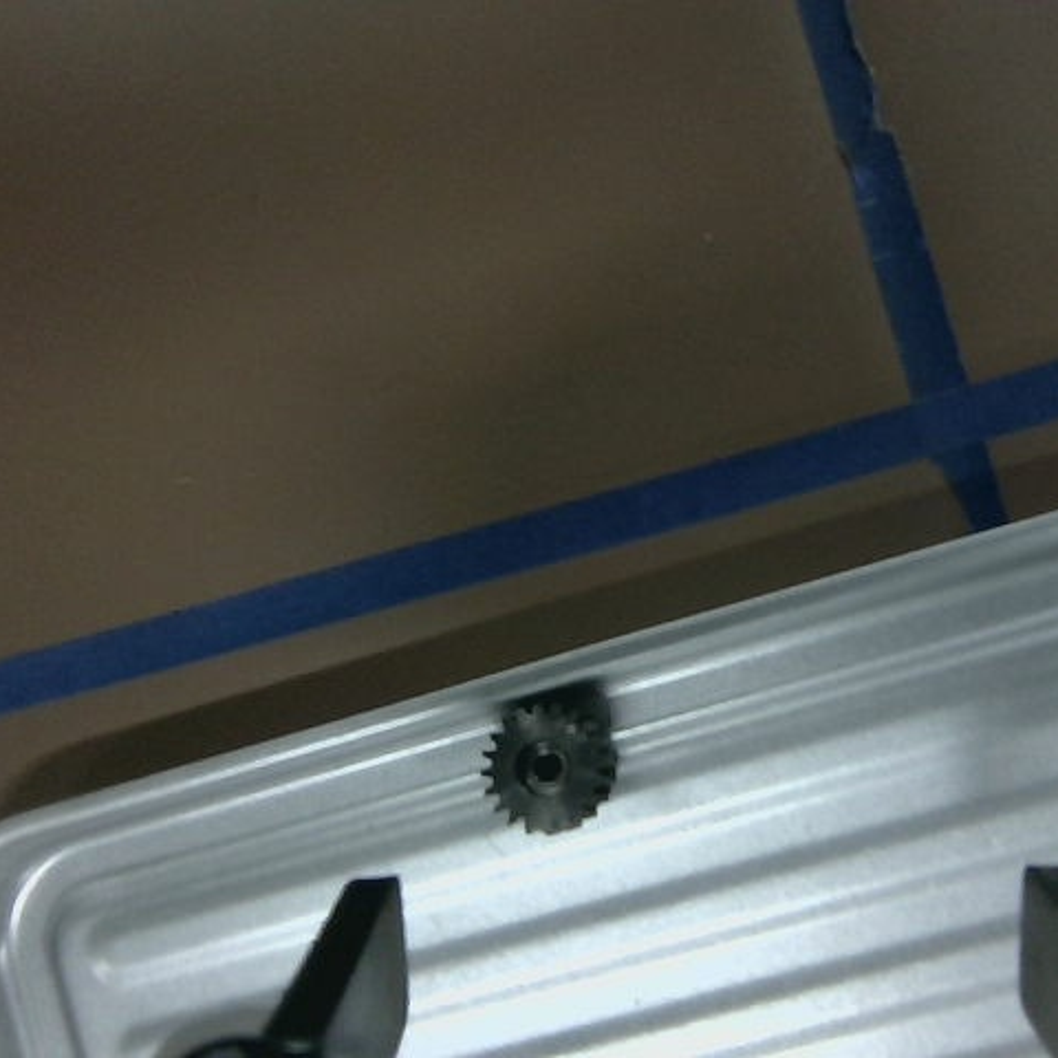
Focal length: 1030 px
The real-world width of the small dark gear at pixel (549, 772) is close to 2.1 cm.
